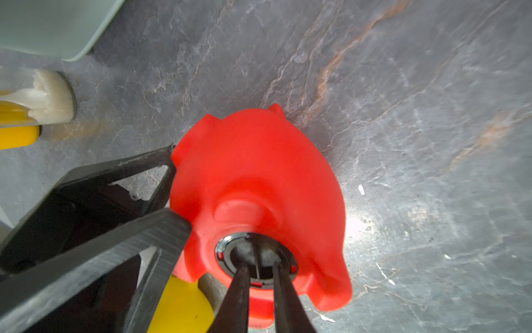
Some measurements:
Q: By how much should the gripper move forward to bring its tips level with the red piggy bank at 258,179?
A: Still 1.1 cm.
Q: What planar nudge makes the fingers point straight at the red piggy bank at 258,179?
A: 0.1 cm to the left and 4.5 cm up, roughly.
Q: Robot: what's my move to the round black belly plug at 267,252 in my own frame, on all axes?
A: I'd say 0.3 cm to the right, 1.2 cm up and 0.1 cm forward.
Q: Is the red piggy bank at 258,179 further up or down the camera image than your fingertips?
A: The red piggy bank at 258,179 is further up in the camera image.
